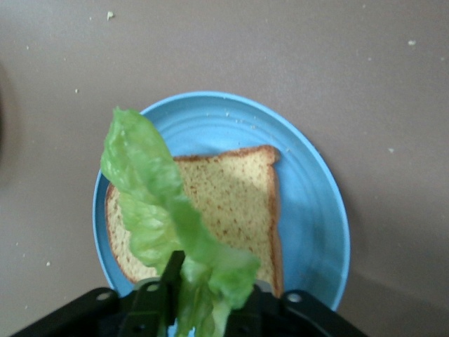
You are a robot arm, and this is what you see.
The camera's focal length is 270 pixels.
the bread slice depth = 179 millimeters
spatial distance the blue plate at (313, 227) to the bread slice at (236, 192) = 56 millimeters
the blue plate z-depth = 176 millimeters
